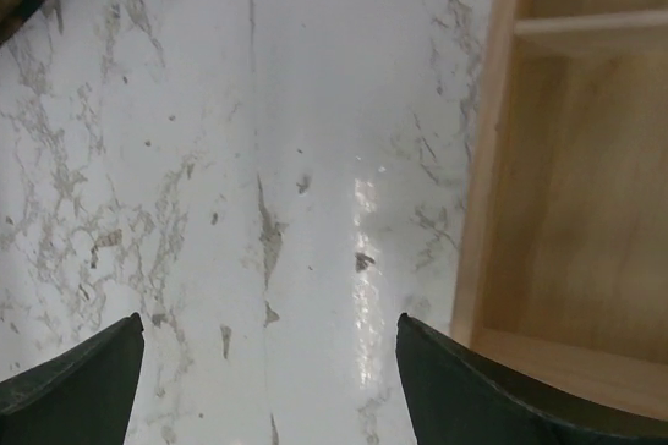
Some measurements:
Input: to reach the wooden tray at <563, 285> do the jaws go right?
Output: Yes
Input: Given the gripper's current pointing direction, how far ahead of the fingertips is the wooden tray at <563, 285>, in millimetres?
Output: Around 29 millimeters
